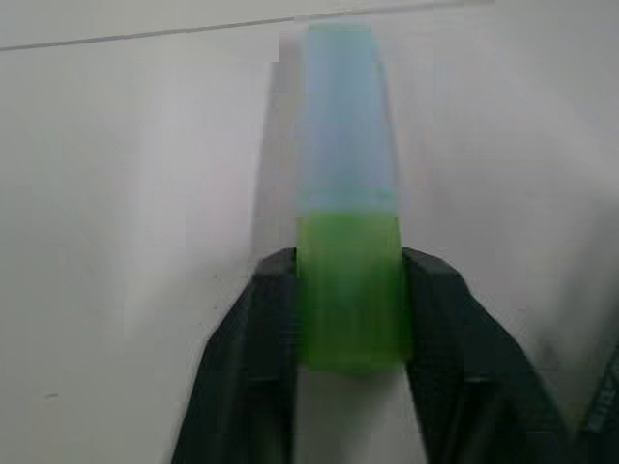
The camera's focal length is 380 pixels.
<question>Which is the more faraway one, pixel 256,296 or pixel 588,343?</question>
<answer>pixel 588,343</answer>
<question>What is the depth separation between the highlighter at pixel 345,243 and pixel 278,164, the farther of the two in centimeters? Digits only.</question>
<answer>4.0</answer>
<question>What is the depth value of pixel 327,300 in centimeters? Digits only.</question>
<answer>8.2</answer>
<question>I want to know how far pixel 330,155 is from the camera. Use centimeters. Digits only.</question>
<answer>10.2</answer>
<question>Let me check the distance from the highlighter at pixel 345,243 to pixel 380,355. Use centimeters. Digits only.</question>
<answer>2.5</answer>
<question>distance camera pixel 380,355
Use centimeters. Digits only.</question>
<answer>7.9</answer>
<question>What's the length of the vector from pixel 256,296 to pixel 273,184 in centimeters? Digits only.</question>
<answer>6.0</answer>
<question>How far does pixel 273,184 lie from the point of view of this shot in centimeters? Digits only.</question>
<answer>12.4</answer>
